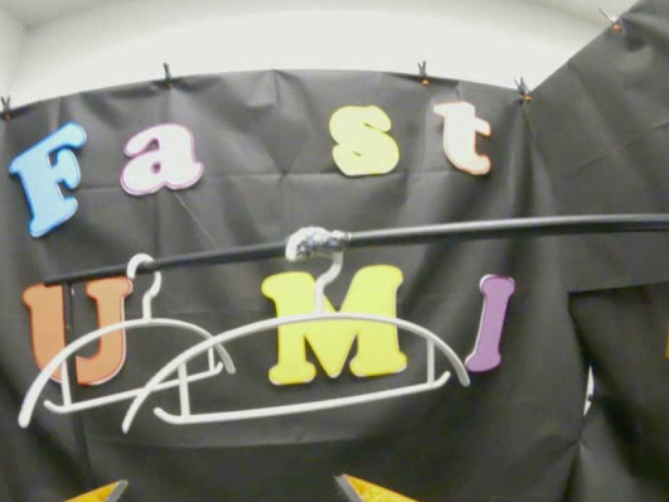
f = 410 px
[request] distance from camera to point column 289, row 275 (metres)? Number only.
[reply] 0.917
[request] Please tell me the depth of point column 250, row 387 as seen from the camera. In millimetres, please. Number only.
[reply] 843
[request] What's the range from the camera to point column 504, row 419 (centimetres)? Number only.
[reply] 90.0
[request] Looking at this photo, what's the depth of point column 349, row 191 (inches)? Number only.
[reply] 39.1
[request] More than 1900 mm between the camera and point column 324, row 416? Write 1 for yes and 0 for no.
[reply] 0
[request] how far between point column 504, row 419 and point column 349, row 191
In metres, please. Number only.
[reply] 0.763
